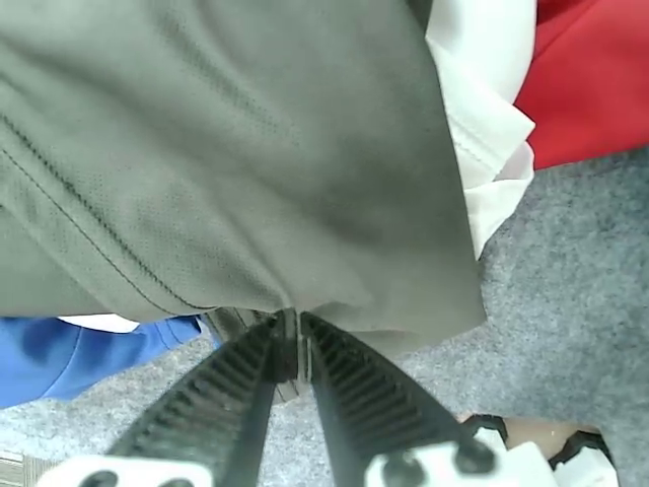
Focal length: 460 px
Question: What's the depth to pixel column 543, row 356?
[A] 0.223 meters [B] 0.135 meters
Answer: A

Question: For this image, is the camera closer to pixel column 281, row 125 or not, when compared with the blue shirt at column 70, row 355?
[A] Yes [B] No
Answer: A

Question: Depth to pixel column 379, row 330, please.
[A] 0.392 meters [B] 0.186 meters
Answer: B

Question: does pixel column 146, row 419 sit closer to the lens than pixel column 441, row 35 does
[A] No [B] Yes
Answer: B

Question: Can you see whether pixel column 32, row 354 or pixel column 614, row 284 is farther from the camera?
[A] pixel column 32, row 354 [B] pixel column 614, row 284
Answer: B

Question: Estimate, in the real 3D scene, the distance from the blue shirt at column 70, row 355 to pixel column 614, row 284.
[A] 0.121 meters [B] 0.239 meters [C] 0.087 meters [D] 0.170 meters
Answer: B

